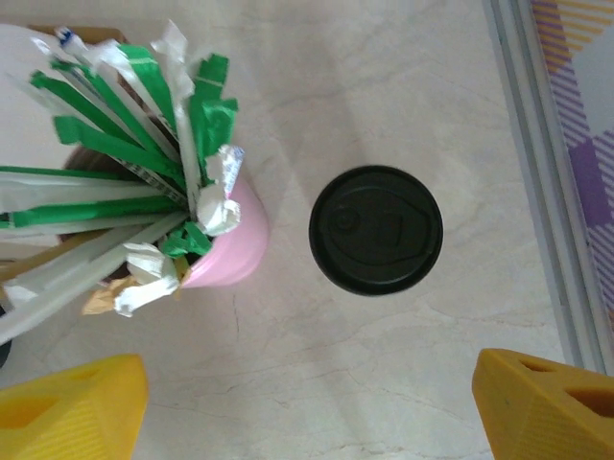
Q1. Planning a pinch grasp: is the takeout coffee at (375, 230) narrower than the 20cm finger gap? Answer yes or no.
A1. Yes.

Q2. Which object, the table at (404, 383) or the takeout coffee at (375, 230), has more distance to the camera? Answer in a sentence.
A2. Comparing how far the table at (404, 383) and the takeout coffee at (375, 230) are from the camera, the farther is the table.

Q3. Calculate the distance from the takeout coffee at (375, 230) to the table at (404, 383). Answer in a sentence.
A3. Measured in 3D, the distance from the takeout coffee at (375, 230) to the table at (404, 383) is 18.0cm.

